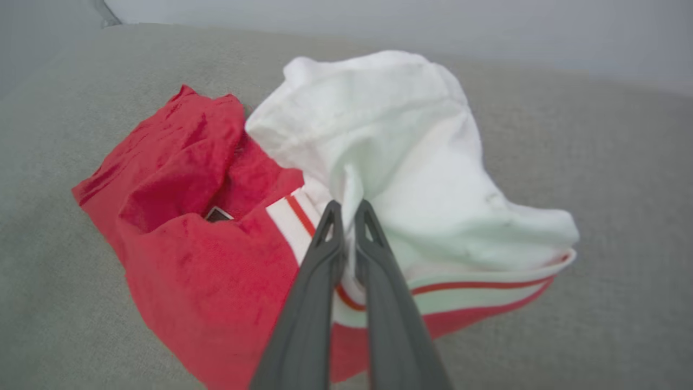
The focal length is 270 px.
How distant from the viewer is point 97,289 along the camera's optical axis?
0.21 metres

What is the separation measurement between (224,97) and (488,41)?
44.4 centimetres

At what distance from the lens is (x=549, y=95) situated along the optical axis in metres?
0.26

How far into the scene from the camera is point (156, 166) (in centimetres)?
23.5

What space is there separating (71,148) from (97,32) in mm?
324

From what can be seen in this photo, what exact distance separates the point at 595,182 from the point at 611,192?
0.01m

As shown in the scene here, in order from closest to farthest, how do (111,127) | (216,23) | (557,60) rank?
(111,127) < (557,60) < (216,23)

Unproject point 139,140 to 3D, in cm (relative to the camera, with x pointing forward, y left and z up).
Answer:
(27.1, 21.5, 5.4)

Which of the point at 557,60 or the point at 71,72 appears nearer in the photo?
the point at 71,72

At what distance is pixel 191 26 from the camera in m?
0.40

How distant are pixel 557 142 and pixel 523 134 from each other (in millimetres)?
29

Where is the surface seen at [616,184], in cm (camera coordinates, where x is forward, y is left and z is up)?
(20.4, -22.1, 0.5)

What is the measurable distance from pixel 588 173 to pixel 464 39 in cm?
36.1

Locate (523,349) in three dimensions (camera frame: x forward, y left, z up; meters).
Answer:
(0.160, -0.112, -0.099)

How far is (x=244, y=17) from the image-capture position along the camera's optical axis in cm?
59.6

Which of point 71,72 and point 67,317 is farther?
point 71,72

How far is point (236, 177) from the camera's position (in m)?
0.24

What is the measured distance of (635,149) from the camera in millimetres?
221

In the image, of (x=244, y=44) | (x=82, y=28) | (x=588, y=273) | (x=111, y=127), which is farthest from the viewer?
(x=82, y=28)

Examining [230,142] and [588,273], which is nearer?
[588,273]

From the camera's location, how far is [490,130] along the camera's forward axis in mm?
240

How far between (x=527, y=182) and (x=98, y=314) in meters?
0.36

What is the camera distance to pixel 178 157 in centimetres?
21.8
